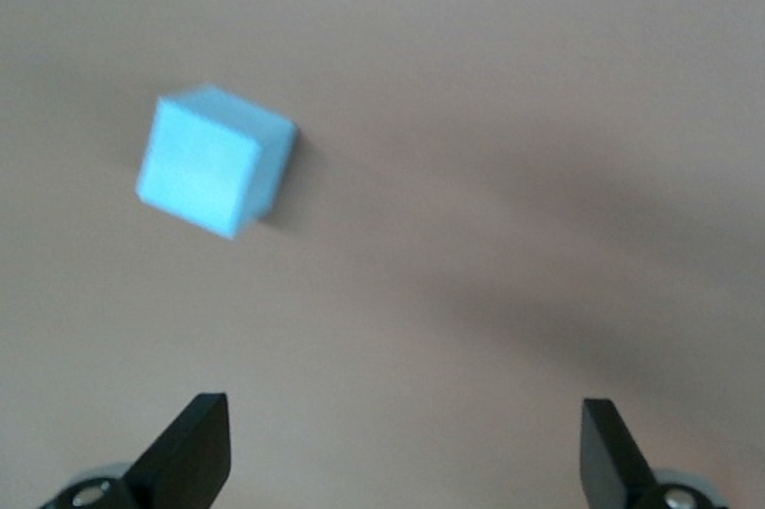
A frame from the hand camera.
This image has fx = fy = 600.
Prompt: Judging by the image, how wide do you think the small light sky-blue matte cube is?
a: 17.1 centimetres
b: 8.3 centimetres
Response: b

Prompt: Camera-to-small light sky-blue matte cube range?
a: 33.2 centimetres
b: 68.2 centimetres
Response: a

